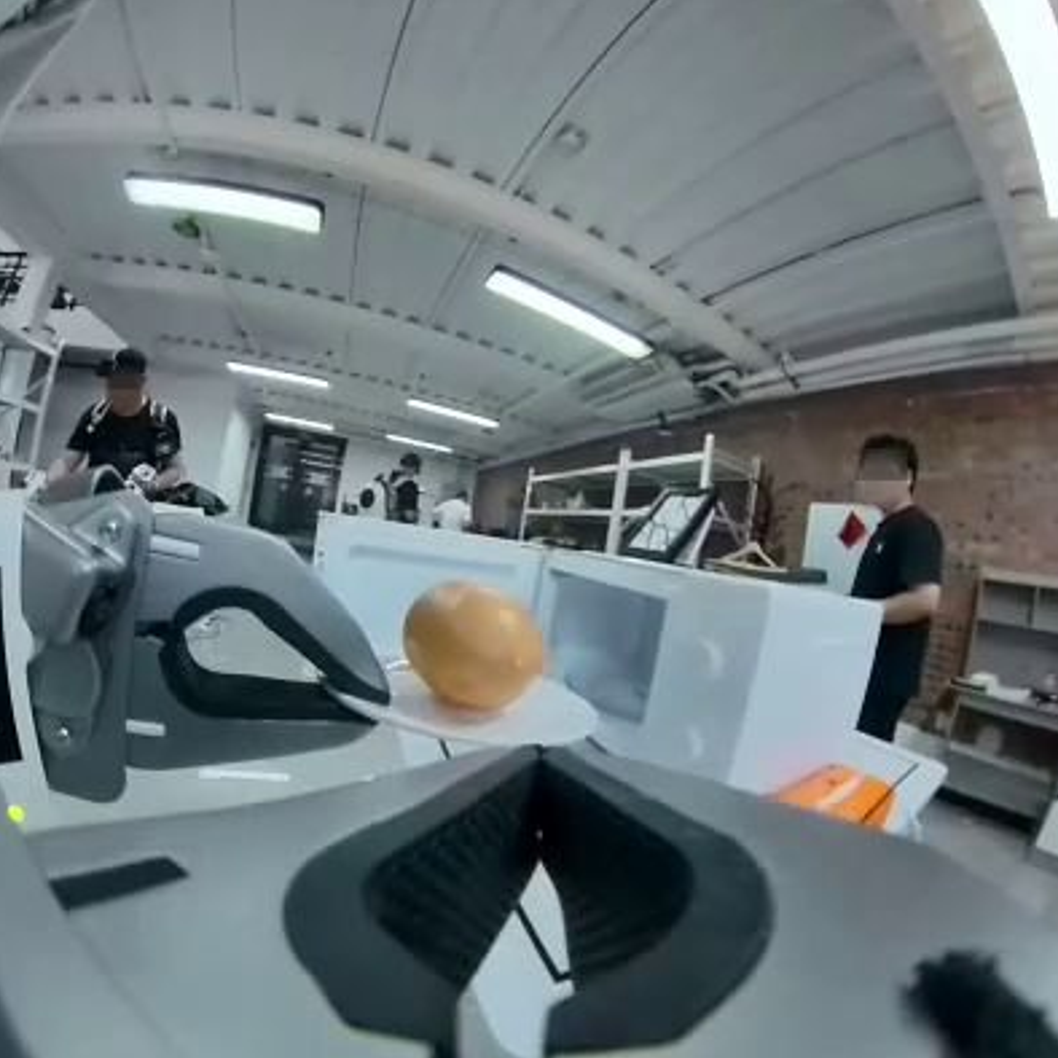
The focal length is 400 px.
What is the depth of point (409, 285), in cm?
270.8
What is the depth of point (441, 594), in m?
0.176
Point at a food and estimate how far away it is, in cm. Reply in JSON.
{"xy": [473, 643], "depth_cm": 16.5}
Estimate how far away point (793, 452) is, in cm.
265.5
